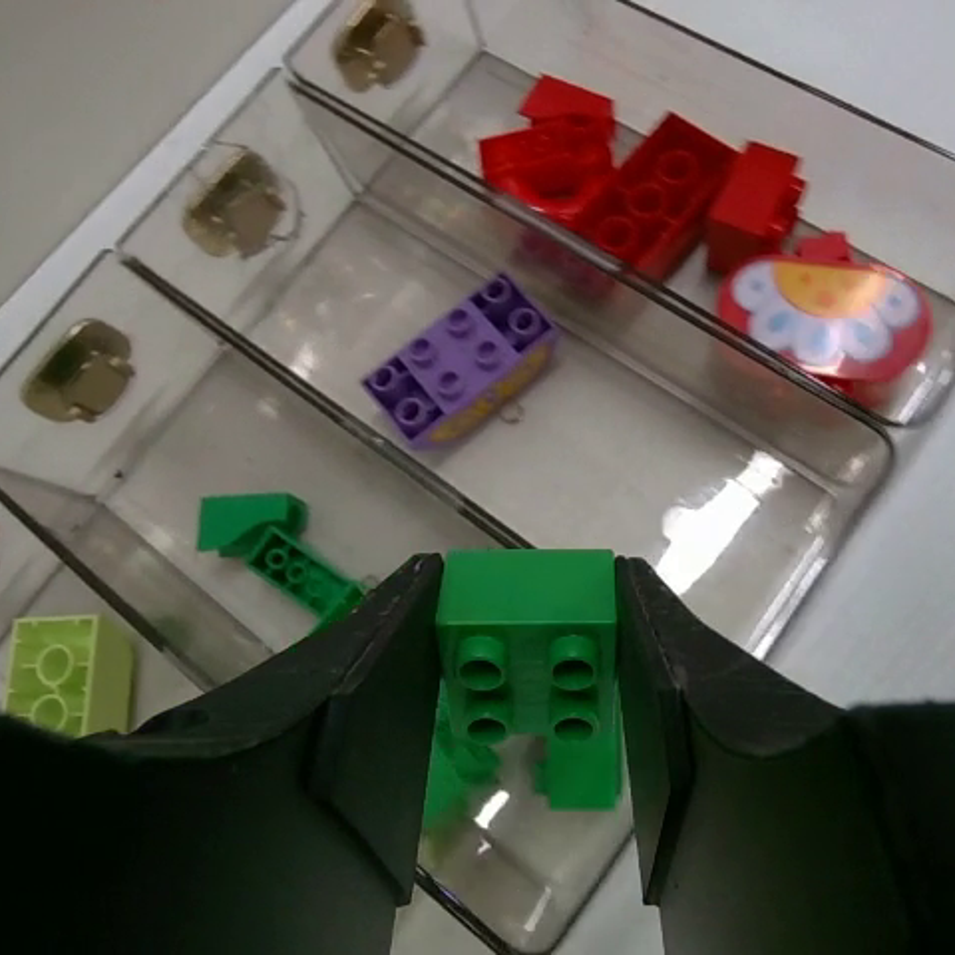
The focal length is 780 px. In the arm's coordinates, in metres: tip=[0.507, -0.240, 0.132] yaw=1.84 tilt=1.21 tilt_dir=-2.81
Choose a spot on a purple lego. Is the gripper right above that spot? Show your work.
Purple lego: pixel (478, 357)
Going straight down, the gripper lands at: (526, 573)
Gap right in the image: about -0.034 m
Gap up in the image: about 0.090 m
Image right, in the arm's axes = (cos(yaw), sin(yaw)) = (cos(1.84), sin(1.84)) = (-0.266, 0.964)
Image up, in the arm's axes = (-sin(yaw), cos(yaw)) = (-0.964, -0.266)
Move = gap right * image right + gap up * image up = -0.034 * (-0.266, 0.964) + 0.090 * (-0.964, -0.266) = (-0.078, -0.057) m
New position = tip + move = (0.507, -0.240) + (-0.078, -0.057) = (0.429, -0.297) m
Length of the move = sqrt((-0.078)^2 + (-0.057)^2) = 0.097 m
Lined up (within 0.02 m)? 0.097 >= 0.02, so no
